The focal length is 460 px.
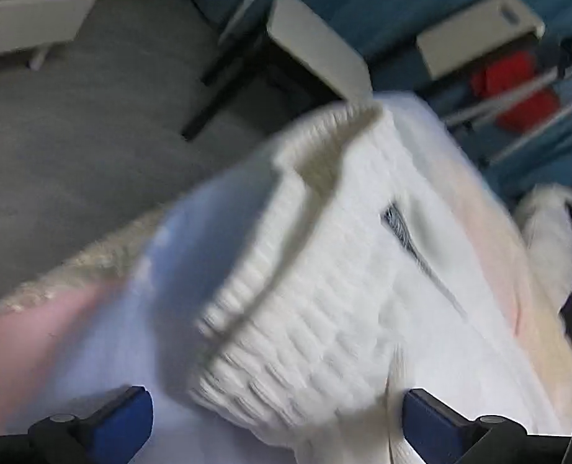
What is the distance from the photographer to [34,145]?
3.434ft

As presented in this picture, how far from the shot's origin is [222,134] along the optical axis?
5.146ft

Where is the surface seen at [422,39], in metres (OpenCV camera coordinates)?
(0.454, -0.653, 1.429)

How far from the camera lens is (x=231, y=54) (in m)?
1.610

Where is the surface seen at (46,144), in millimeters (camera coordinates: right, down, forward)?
(-607, -238, 1071)

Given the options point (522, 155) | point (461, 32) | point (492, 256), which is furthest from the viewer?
point (522, 155)

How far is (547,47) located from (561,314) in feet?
3.135

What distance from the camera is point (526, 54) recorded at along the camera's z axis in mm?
1352

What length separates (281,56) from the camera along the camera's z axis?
118.9cm

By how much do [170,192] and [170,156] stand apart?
0.138 metres

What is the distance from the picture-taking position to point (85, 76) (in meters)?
1.279

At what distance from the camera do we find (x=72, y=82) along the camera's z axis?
123.2 cm

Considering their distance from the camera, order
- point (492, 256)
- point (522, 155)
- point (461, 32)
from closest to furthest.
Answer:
point (492, 256), point (461, 32), point (522, 155)

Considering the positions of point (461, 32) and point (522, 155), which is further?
point (522, 155)

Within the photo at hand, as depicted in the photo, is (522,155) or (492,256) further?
(522,155)

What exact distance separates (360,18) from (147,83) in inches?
33.47

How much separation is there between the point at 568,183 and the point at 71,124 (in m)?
1.700

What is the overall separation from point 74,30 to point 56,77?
0.581ft

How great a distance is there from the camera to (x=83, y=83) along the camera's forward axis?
1.257 metres

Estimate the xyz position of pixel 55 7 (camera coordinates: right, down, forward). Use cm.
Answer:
(-54.9, -56.3, 94.5)

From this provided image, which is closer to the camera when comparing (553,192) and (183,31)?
(553,192)

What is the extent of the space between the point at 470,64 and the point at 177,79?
973 millimetres

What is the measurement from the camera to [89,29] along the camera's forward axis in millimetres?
1397
